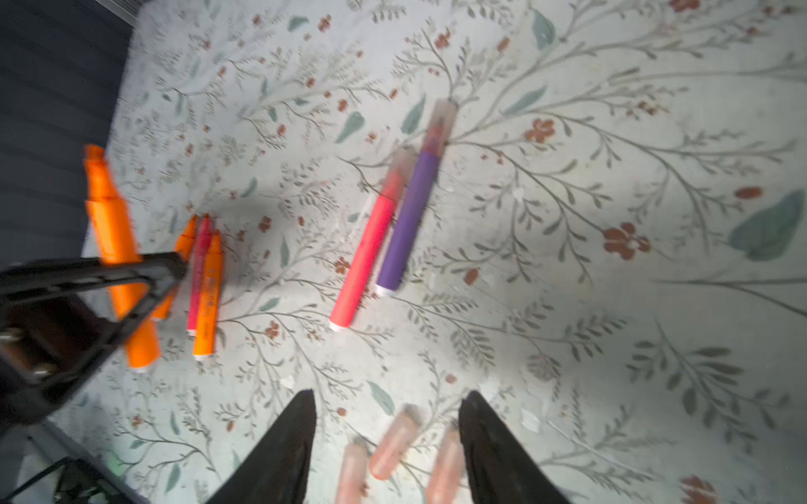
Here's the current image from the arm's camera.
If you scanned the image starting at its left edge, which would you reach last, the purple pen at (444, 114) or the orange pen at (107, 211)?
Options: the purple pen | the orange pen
the purple pen
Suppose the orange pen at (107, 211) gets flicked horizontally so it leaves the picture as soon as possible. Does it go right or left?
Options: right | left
left
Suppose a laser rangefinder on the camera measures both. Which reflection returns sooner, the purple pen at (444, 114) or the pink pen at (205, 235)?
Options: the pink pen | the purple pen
the purple pen
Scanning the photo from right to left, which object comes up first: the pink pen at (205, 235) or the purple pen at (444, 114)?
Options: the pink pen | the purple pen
the purple pen
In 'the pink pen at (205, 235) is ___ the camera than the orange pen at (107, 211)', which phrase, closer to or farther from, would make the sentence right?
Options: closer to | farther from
farther from
